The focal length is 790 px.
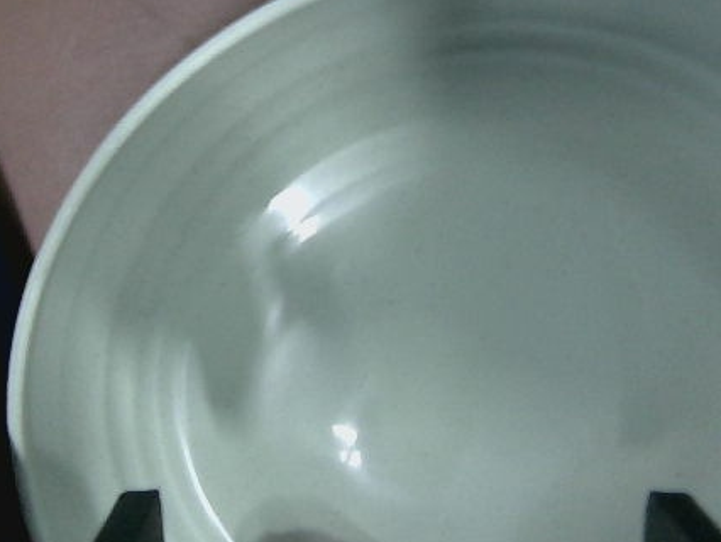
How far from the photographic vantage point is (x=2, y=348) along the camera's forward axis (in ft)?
0.60

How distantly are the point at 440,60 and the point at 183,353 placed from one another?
3.31 inches

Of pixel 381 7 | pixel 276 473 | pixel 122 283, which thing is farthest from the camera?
pixel 276 473

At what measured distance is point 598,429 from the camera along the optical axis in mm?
185

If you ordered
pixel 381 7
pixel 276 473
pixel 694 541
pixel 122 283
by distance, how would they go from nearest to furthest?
pixel 694 541 → pixel 381 7 → pixel 122 283 → pixel 276 473

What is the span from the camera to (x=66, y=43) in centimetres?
16.0

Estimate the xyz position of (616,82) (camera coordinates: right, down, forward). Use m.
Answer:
(0.050, -0.037, 0.154)

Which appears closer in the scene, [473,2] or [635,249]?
[473,2]

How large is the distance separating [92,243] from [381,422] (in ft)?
0.25

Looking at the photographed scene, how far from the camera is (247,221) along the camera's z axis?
16.7 centimetres

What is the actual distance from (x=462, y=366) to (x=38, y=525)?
0.322 feet

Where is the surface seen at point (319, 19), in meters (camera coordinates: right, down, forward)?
(-0.007, -0.045, 0.142)

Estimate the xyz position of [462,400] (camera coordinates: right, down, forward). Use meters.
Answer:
(0.023, 0.030, 0.183)

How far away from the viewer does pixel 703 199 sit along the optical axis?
16.4 cm

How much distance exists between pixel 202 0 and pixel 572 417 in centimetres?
12.2

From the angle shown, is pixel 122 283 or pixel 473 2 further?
pixel 122 283

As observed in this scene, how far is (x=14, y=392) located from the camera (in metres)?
0.16

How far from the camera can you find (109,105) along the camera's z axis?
0.16m

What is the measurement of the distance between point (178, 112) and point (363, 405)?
0.08 metres

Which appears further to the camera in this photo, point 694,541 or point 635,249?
point 635,249

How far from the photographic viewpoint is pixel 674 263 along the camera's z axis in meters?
0.17

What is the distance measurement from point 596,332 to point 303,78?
85 mm

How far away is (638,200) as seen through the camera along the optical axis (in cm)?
16.6
